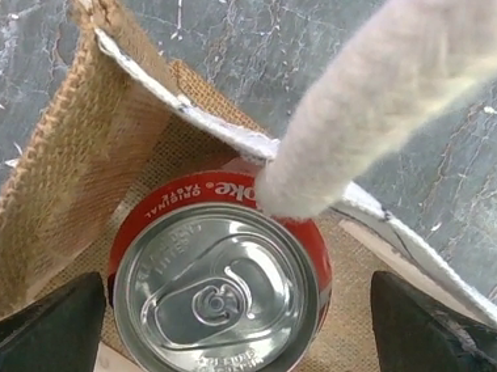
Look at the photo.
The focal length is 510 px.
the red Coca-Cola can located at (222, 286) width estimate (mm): 59
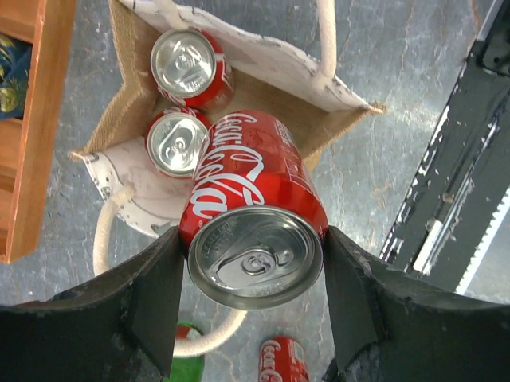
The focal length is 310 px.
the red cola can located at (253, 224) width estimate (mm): 58
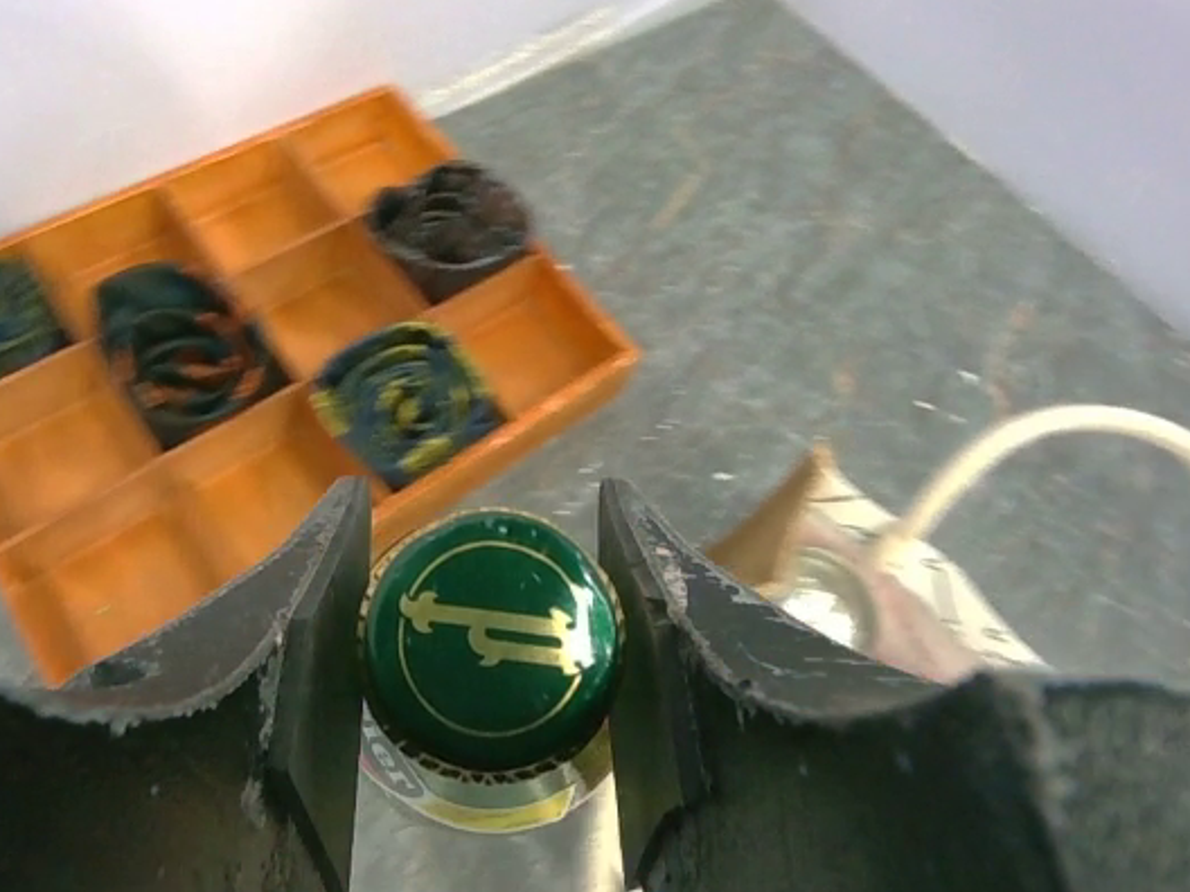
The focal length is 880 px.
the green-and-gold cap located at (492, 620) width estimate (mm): 25
